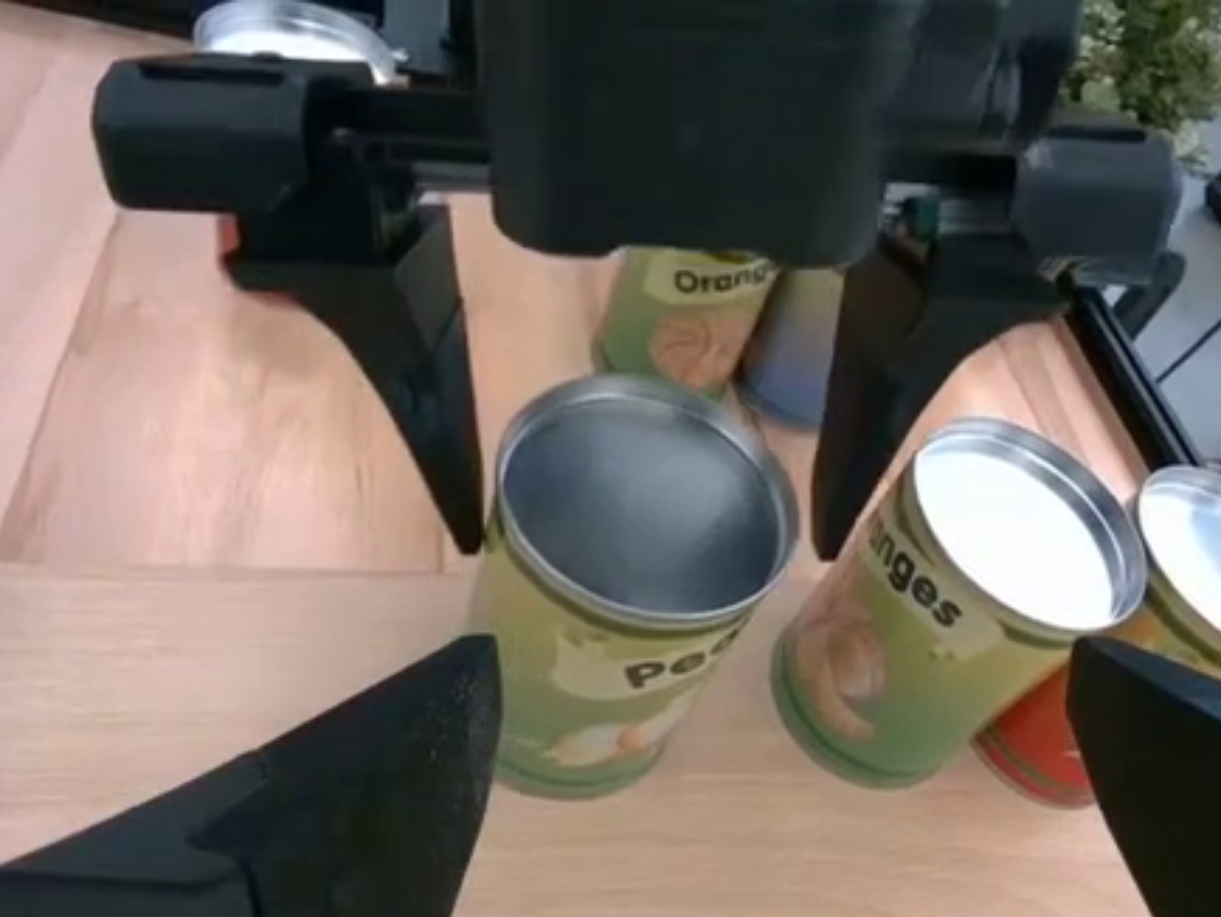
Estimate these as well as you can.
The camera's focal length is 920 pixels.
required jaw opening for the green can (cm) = 6.0
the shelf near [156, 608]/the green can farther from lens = shelf
